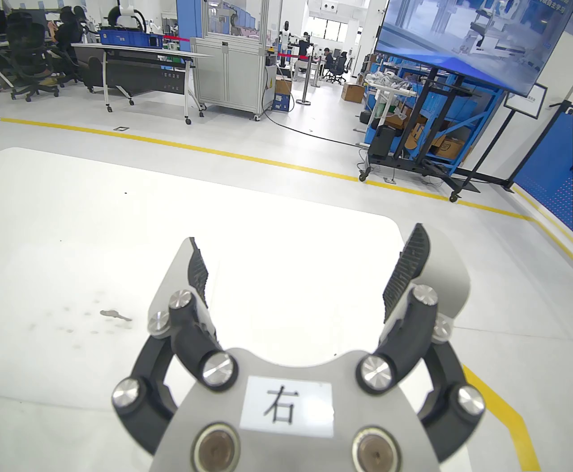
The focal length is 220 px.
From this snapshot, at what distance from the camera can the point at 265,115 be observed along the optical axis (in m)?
3.253

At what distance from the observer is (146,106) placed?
2.834 m

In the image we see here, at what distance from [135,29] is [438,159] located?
179.39 inches

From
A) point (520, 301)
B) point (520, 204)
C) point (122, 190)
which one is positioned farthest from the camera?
point (520, 204)

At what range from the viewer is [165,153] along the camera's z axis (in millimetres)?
2002

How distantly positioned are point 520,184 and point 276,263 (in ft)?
11.746

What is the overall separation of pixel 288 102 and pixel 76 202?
3771 millimetres

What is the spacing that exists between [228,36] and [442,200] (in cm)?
307.0

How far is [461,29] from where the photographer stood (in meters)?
1.460

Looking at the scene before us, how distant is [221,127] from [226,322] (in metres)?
2.861

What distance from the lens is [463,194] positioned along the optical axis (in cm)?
223.8

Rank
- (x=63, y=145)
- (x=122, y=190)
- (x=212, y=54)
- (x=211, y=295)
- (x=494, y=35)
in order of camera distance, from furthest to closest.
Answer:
(x=212, y=54) → (x=63, y=145) → (x=494, y=35) → (x=122, y=190) → (x=211, y=295)

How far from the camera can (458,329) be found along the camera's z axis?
1.075m

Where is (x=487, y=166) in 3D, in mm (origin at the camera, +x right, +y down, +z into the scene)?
(2474, -755, 2561)

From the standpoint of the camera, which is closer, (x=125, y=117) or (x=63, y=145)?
(x=63, y=145)

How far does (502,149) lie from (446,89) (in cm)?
112.9

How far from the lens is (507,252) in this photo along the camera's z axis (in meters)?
1.628

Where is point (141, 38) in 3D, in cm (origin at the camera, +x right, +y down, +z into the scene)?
(-165.2, -209.4, 216.3)

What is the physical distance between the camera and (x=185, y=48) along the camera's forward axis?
2653mm

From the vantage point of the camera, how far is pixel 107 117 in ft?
7.937

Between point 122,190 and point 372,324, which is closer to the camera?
point 372,324

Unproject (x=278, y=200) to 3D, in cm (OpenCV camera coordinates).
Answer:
(-2.3, -5.7, 47.6)

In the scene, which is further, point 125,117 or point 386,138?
point 125,117
